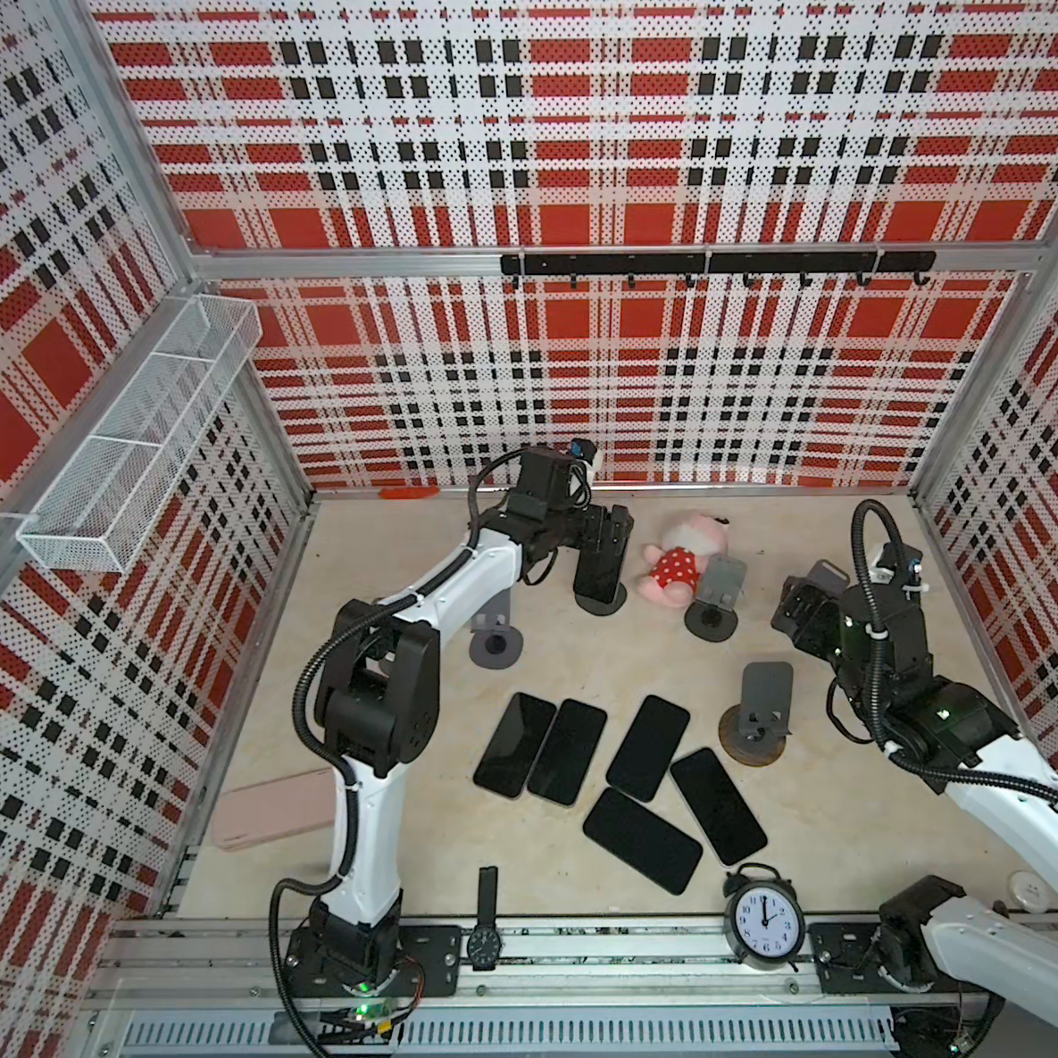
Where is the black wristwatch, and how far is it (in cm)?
(484, 943), 75.7 cm
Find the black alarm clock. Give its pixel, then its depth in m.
(764, 914), 0.755 m
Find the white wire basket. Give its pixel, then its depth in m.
(103, 500), 0.707 m
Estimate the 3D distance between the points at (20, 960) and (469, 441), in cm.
90.0
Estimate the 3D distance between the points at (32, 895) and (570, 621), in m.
0.703
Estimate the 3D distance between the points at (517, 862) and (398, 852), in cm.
20.8
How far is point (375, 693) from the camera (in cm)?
56.7
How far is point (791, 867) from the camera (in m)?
0.823
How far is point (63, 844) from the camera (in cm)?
70.5
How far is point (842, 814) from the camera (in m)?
0.870
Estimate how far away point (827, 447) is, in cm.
122.1
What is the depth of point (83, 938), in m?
0.731
